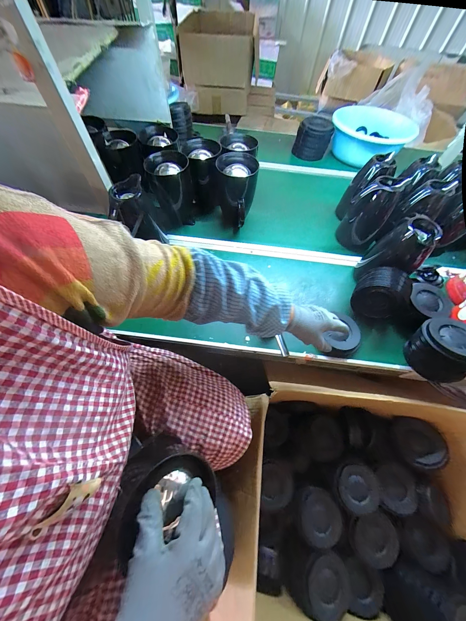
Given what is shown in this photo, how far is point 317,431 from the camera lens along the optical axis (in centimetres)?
65.8

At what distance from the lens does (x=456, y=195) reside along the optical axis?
1.962ft

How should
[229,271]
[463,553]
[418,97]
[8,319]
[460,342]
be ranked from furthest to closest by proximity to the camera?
[418,97]
[463,553]
[460,342]
[229,271]
[8,319]

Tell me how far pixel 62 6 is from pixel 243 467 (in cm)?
161.1

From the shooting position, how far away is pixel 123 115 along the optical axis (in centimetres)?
90.0

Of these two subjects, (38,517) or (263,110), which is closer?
(38,517)

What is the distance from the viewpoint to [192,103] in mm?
1234

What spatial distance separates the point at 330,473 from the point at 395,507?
0.611ft

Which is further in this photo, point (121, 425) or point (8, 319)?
point (121, 425)

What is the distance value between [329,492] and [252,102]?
7.161 feet

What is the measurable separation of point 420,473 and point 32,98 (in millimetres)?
1276

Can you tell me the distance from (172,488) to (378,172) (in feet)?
3.138

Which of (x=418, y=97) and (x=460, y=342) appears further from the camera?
(x=418, y=97)

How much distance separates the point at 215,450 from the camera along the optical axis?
0.363 meters

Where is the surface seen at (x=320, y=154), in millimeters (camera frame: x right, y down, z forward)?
(442, -790, 1054)

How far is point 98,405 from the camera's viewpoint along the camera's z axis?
225 millimetres

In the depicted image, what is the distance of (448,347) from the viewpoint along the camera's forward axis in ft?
1.525

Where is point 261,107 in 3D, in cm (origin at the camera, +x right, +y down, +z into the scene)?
(20.1, -141.9, 145.1)

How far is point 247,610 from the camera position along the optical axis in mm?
350

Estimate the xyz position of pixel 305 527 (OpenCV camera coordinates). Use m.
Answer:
(0.192, 0.577, 0.551)

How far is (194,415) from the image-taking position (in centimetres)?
37.0

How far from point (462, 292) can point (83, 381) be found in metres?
0.958

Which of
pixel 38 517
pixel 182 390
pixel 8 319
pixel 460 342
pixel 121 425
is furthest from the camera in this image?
pixel 460 342
